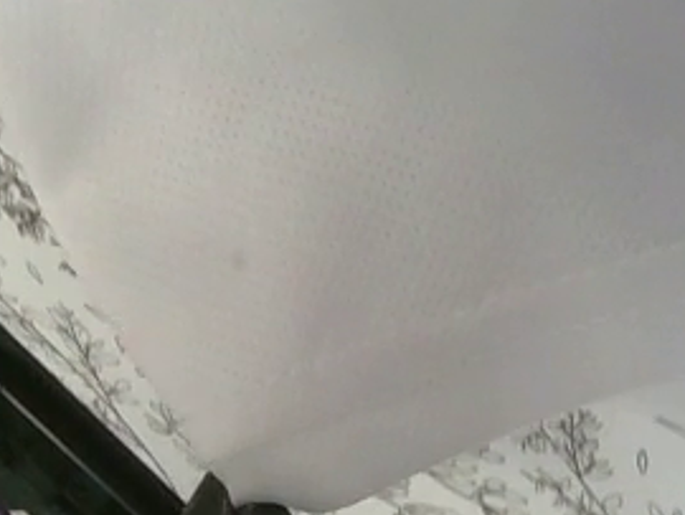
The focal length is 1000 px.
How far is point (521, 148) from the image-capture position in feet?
0.422

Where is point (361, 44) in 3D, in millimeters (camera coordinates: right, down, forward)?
(2, -26, 127)

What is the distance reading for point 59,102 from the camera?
5.96 inches

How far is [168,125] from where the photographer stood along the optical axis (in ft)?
0.477

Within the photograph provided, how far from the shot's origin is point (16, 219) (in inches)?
7.93

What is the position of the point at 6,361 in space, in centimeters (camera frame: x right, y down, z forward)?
(-9.0, 2.7, 25.8)

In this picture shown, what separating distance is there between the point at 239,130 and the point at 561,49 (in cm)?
4.6

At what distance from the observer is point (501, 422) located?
158mm

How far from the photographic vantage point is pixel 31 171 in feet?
0.553

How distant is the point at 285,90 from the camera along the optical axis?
0.442ft

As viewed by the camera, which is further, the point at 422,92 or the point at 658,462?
the point at 658,462

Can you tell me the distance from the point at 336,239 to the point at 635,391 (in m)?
0.051

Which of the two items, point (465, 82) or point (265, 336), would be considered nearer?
point (465, 82)

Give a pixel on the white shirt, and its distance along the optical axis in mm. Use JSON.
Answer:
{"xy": [501, 95], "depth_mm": 125}

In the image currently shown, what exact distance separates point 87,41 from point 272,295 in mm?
46

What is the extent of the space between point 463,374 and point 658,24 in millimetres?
60

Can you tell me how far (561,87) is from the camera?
4.78 inches

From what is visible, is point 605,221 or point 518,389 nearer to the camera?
point 605,221
